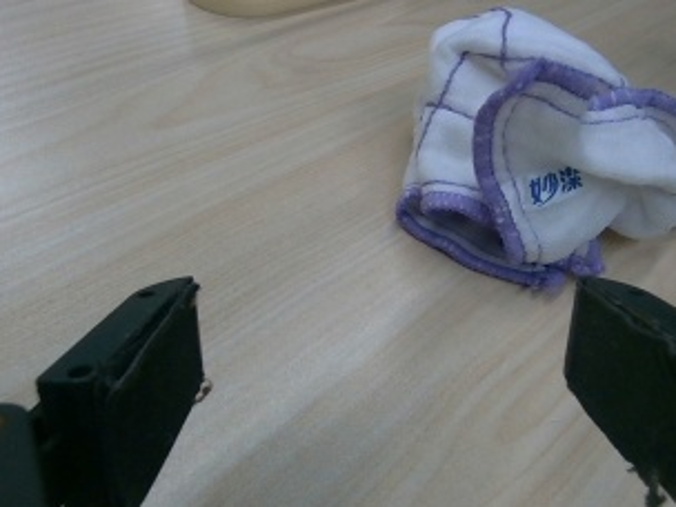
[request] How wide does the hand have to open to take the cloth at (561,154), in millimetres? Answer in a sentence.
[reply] The cloth at (561,154) is approximately 110 millimetres in width.
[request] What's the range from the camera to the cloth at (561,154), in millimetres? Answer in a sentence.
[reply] The estimated depth of the cloth at (561,154) from the camera is 152 millimetres.
